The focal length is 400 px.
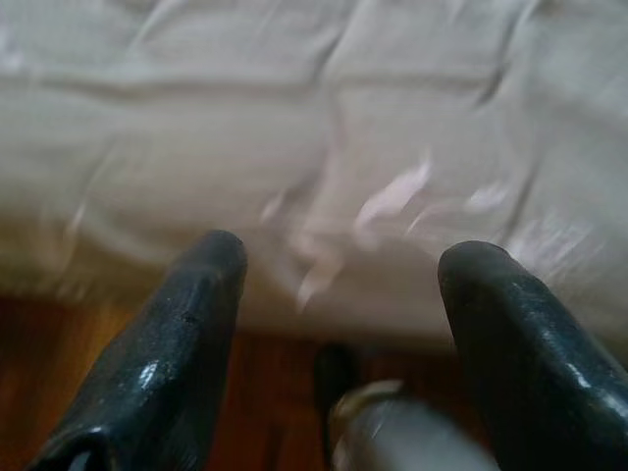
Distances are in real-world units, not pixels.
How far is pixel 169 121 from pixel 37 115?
0.091 m

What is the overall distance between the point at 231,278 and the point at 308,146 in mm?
198

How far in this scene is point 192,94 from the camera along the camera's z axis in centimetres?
27.3

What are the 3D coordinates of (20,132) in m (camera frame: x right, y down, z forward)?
(-0.201, -0.071, 0.267)

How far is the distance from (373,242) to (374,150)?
0.063 metres

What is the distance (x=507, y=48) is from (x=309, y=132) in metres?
0.155

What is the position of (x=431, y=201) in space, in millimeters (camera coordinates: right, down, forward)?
(77, -23, 259)

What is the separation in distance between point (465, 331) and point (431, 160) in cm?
19.5

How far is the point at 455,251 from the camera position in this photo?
0.320 ft

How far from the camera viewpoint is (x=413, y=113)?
27.1 centimetres

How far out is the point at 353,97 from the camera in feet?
0.900

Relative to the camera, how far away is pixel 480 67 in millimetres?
275

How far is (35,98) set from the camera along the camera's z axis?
0.272 metres

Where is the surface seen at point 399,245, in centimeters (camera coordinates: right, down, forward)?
(5.6, 0.7, 26.1)

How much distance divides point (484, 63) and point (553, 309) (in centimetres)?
26.2

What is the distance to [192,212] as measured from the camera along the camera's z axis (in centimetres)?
26.4

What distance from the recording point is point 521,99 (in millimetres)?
270

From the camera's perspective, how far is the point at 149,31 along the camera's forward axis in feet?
0.928
